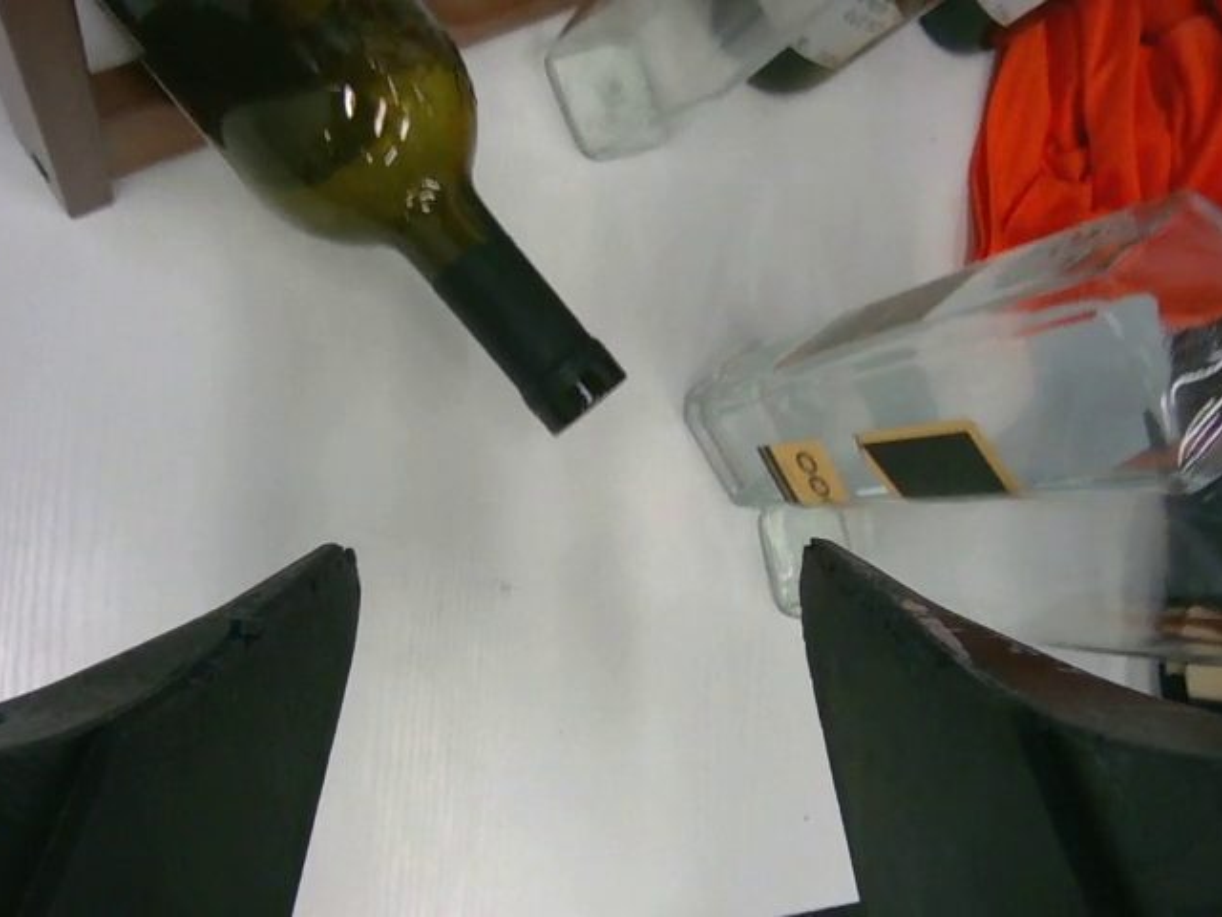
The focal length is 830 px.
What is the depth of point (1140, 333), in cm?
20.4
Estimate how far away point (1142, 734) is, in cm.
6.7
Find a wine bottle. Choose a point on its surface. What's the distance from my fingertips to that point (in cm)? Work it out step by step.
Where the fingertips would meet: at (576, 564), depth ≈ 14.9 cm
Wine bottle: at (319, 85), depth ≈ 21.8 cm
Forward = object depth − fingertip depth = 21.8 − 14.9 = 6.9 cm
Right of the fingertips ≈ -6.9 cm
Down from the fingertips ≈ -11.8 cm
Total distance = √(forward² + right² + down²) = √(6.9² + (-6.9)² + (-11.8)²) = 15.3 cm
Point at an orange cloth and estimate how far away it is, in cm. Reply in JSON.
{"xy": [1161, 96], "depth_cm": 46.2}
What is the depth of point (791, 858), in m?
0.370
